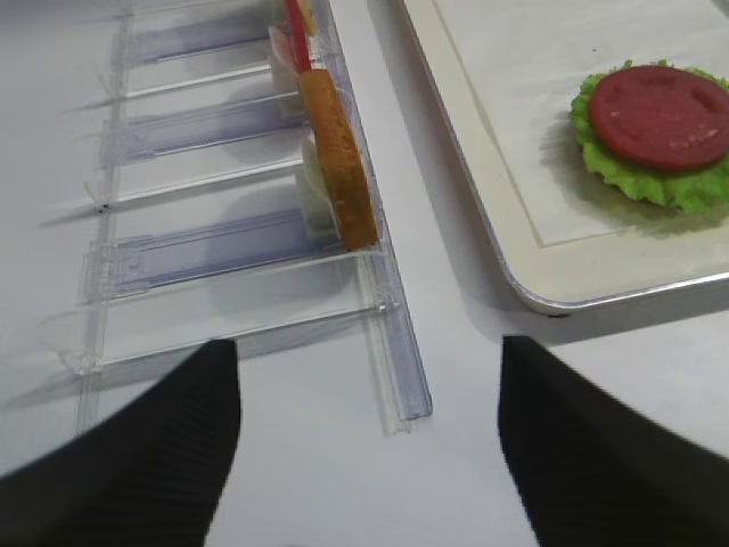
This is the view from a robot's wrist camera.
Question: What is the depth value of the thin red tomato slice at pixel column 662, row 116?
(A) 13.1 inches
(B) 6.2 inches
Answer: A

Question: Along the gripper's pointing direction, would the tray at pixel column 633, row 262 lie beyond a 12 inches advance?
(A) No
(B) Yes
Answer: A

Question: sideways move needed to align with the thin red tomato slice at pixel column 662, row 116?
(A) right: 7.0 inches
(B) left: 7.0 inches
Answer: A

Question: How far up or down in the gripper frame must the TCP shift to be aligned with the thin red tomato slice at pixel column 662, row 116?
(A) down: 0.8 inches
(B) up: 0.8 inches
Answer: B

